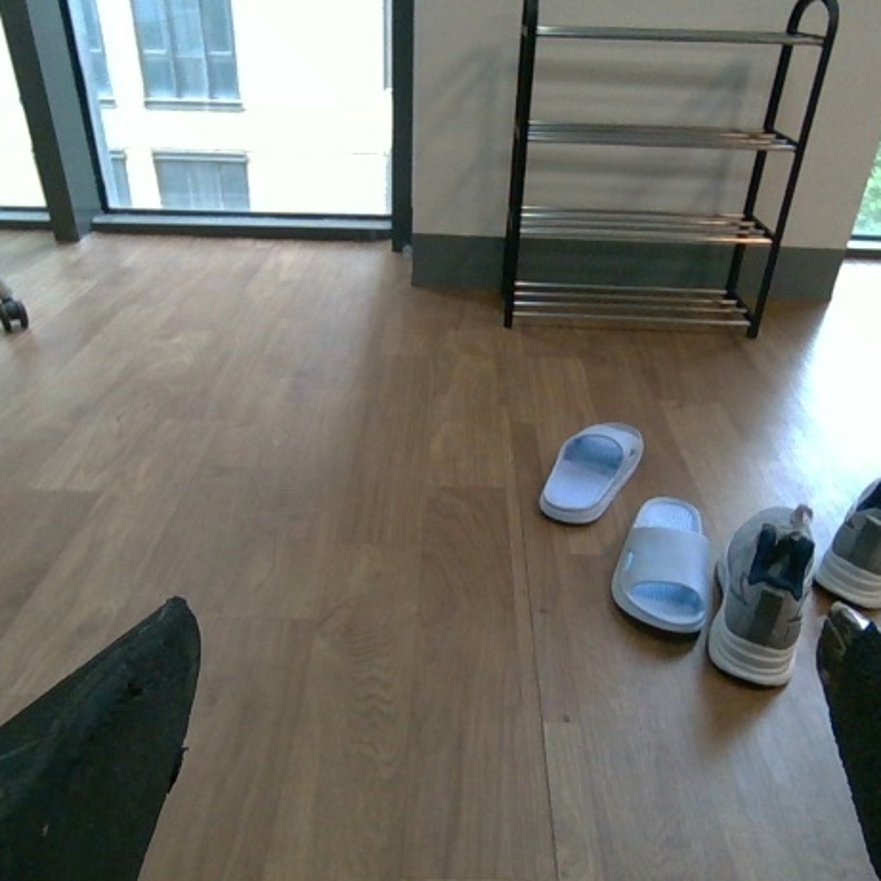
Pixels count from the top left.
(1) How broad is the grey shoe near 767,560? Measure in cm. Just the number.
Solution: 8
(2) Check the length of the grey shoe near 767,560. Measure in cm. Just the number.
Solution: 17
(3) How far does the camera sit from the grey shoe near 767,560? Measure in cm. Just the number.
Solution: 71
